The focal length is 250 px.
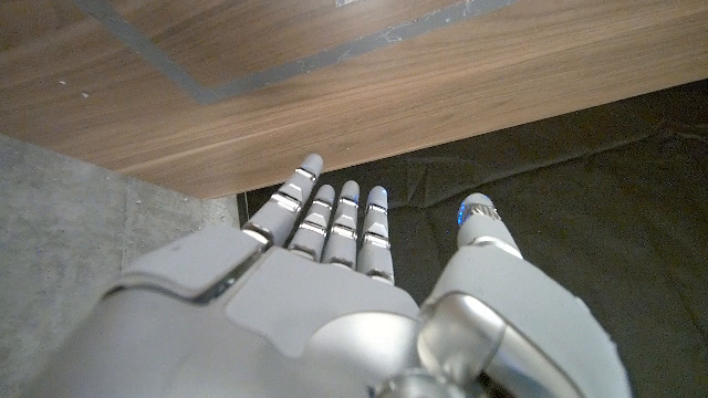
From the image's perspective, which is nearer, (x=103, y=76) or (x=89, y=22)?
(x=89, y=22)

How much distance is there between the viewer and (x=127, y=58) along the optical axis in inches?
8.30

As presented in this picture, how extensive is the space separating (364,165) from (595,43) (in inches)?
14.09

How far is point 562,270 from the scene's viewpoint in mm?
396

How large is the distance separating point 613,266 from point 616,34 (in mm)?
304

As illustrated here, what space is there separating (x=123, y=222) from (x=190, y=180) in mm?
109

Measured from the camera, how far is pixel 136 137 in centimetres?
30.9

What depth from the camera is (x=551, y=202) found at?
16.21 inches

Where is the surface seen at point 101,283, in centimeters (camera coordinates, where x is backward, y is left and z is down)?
(-33.2, 34.8, 9.5)

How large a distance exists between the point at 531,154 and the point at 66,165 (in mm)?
692

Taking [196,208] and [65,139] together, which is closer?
[65,139]

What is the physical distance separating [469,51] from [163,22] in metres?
0.284

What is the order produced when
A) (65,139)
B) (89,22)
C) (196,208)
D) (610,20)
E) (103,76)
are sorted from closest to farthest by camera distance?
(89,22) → (103,76) → (610,20) → (65,139) → (196,208)

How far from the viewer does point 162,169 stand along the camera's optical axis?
38.7 cm

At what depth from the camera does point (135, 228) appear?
38.6 centimetres

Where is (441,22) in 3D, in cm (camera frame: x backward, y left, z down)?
(-23.0, -7.8, -16.0)

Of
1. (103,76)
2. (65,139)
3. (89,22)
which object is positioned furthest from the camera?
(65,139)

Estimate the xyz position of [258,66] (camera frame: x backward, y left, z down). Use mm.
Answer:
(-241, 98, -128)

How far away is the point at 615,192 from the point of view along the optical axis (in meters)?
0.395

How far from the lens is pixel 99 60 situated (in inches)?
8.22

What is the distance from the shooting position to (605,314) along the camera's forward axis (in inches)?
14.85

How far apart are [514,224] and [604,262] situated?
133 millimetres

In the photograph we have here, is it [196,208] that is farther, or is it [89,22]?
[196,208]
